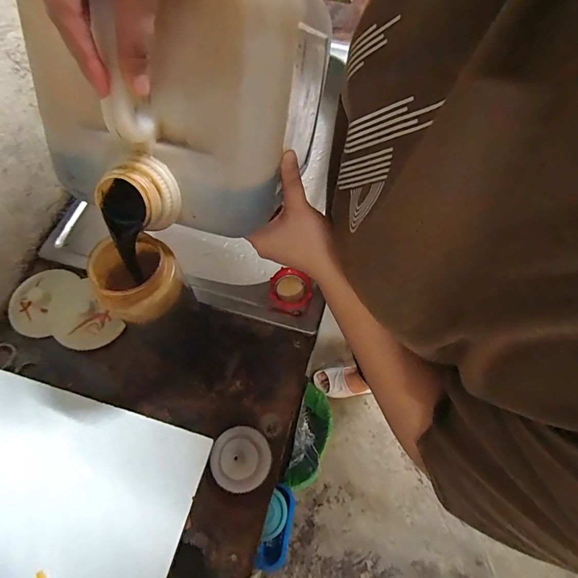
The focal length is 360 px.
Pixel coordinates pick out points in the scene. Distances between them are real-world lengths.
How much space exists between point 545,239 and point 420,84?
12.0 centimetres

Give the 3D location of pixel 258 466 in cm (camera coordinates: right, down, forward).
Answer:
(-3.3, 19.1, 38.5)

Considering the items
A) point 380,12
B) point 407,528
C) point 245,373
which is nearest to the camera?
point 380,12

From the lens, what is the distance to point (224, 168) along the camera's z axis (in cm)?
27.5

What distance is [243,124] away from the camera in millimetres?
259

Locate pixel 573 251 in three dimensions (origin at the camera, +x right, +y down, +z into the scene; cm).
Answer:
(11.1, -1.5, 14.1)

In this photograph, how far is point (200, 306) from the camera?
18.94 inches

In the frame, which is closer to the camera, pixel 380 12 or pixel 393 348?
pixel 380 12

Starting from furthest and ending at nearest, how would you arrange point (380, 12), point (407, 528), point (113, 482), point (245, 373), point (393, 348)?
1. point (407, 528)
2. point (245, 373)
3. point (113, 482)
4. point (393, 348)
5. point (380, 12)

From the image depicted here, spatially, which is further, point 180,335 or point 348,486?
point 348,486

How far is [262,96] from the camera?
250mm

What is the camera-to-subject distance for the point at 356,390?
1327 mm

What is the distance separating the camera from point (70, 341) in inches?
17.60

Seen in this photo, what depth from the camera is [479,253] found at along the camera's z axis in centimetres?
17.8

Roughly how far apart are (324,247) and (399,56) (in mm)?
159

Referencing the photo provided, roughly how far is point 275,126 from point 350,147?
61mm

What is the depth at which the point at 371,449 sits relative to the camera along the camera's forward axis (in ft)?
4.123

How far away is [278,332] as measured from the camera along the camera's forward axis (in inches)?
18.46

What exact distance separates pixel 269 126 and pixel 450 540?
137.6 centimetres

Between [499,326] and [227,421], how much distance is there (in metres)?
0.335

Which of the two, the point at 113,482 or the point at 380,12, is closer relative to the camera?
the point at 380,12

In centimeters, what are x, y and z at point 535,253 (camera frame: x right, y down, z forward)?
(10.6, -1.5, 15.4)

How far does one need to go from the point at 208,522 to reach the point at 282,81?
0.412 metres
